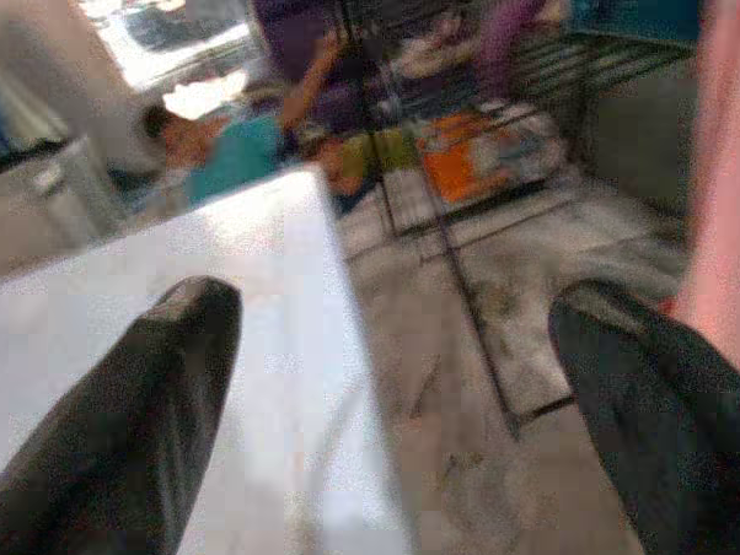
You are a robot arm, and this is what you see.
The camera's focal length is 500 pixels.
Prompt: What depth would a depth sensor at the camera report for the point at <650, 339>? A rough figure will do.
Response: Roughly 73 mm.

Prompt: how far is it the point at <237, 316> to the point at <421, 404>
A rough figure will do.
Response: Roughly 1068 mm.

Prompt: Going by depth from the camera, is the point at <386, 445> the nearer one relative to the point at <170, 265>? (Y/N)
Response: Y.

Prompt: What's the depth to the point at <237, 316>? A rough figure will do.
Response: Roughly 102 mm.

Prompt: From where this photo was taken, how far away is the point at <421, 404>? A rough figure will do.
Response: Roughly 1123 mm.

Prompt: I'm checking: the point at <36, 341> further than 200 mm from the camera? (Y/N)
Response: Y.

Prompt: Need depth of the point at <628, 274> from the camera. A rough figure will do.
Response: Roughly 1238 mm.

